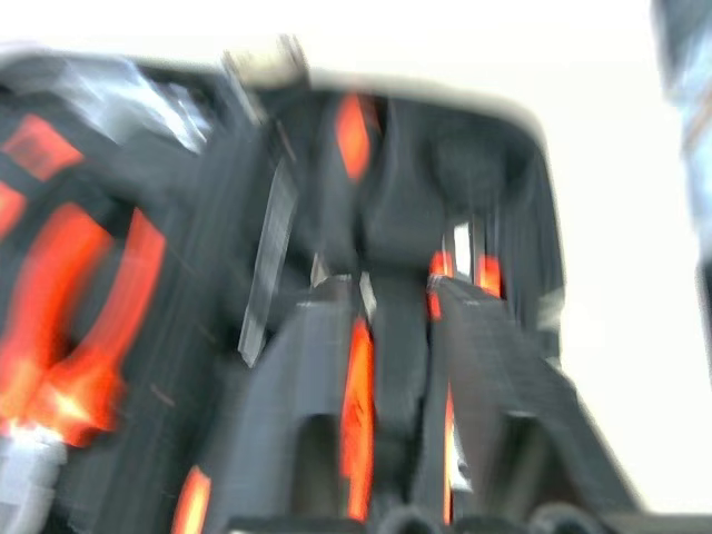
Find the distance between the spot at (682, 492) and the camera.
Depth: 0.18 m.
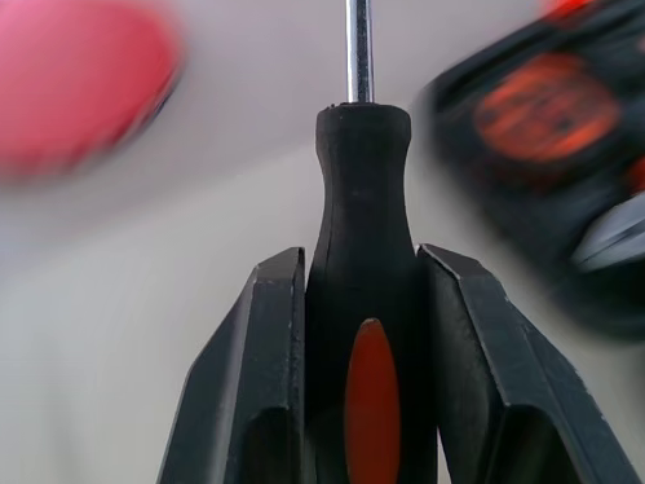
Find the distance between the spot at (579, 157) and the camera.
Depth: 0.20 m.
